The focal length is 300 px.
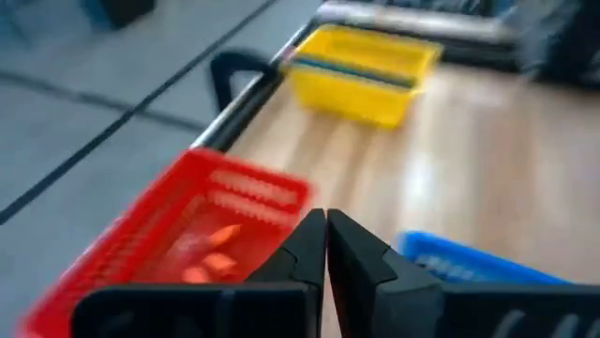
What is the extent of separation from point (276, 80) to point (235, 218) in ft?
0.651

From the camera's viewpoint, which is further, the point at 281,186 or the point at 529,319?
the point at 281,186

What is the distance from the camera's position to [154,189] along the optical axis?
0.217m

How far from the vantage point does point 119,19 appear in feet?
8.172

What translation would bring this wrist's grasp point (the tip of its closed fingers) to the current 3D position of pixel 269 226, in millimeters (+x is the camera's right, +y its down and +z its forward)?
(-37, 27, 143)

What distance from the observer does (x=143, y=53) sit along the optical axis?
2.226 m

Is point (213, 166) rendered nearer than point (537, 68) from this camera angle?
Yes

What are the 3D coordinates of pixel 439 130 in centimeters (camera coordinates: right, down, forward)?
(15.1, -4.6, 33.2)

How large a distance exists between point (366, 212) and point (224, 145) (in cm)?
15.7

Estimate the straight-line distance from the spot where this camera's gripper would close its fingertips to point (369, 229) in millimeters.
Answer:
153

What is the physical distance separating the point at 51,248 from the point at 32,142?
776 mm

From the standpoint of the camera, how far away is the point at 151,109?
1780mm

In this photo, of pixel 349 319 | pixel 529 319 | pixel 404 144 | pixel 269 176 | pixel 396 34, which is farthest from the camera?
pixel 396 34

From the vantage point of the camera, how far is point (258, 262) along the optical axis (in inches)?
9.13

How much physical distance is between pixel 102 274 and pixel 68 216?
1.415 metres

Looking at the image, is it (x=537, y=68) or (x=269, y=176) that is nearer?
(x=269, y=176)

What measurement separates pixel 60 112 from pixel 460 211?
2235mm

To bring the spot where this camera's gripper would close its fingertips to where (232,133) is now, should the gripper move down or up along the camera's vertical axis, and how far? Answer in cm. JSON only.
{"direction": "up", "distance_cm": 5.9}

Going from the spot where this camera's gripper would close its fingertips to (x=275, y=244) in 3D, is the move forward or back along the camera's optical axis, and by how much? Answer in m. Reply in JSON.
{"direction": "forward", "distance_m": 0.133}

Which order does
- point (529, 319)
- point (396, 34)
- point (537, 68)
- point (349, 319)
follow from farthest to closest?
point (396, 34)
point (537, 68)
point (349, 319)
point (529, 319)

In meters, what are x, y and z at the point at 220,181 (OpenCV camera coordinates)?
(-0.067, 0.008, 0.251)

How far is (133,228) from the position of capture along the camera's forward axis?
0.674 feet

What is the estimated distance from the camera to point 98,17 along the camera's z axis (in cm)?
252.9

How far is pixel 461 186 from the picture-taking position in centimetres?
28.0

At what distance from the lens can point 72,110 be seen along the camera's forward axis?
1.796 m

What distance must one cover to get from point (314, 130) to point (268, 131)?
0.051m

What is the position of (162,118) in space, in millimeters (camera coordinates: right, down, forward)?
(-789, -299, 1712)
